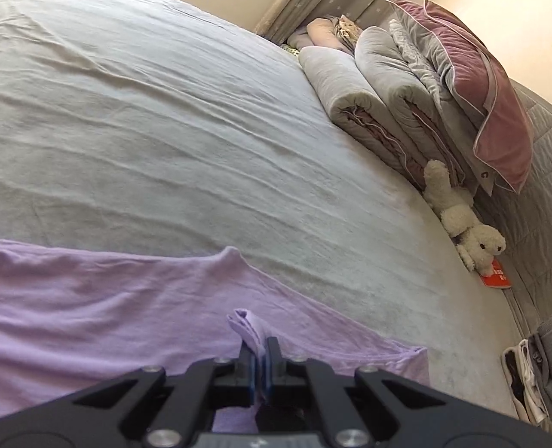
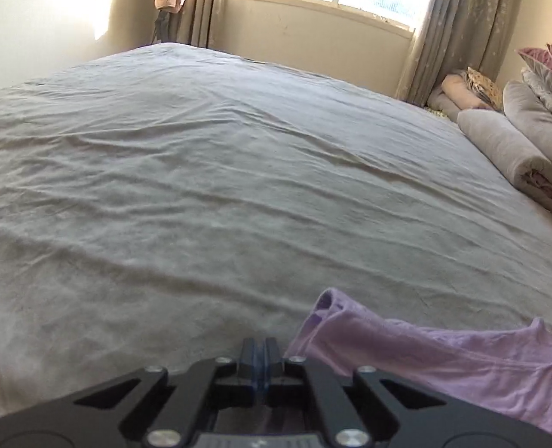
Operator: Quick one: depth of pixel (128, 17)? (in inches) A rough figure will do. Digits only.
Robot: 70
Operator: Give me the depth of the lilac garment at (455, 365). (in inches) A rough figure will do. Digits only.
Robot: 6
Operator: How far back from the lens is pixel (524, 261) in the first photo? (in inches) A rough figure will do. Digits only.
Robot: 31
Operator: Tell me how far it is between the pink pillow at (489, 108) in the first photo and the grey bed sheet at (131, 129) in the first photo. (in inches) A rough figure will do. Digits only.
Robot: 29
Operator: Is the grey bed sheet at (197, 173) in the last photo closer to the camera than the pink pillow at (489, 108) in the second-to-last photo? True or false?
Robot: True
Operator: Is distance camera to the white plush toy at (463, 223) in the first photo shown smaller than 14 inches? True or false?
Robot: False
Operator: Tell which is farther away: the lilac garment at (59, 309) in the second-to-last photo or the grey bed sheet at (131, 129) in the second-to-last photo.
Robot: grey bed sheet
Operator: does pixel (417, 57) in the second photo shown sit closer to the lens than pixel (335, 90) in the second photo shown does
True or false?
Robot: False
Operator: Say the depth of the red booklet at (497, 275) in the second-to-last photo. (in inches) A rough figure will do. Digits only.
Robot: 30
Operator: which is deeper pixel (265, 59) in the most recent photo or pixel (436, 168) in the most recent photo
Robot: pixel (265, 59) in the most recent photo
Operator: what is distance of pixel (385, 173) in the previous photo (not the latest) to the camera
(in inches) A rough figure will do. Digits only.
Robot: 29
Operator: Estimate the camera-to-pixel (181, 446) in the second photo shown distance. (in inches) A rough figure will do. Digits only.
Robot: 2
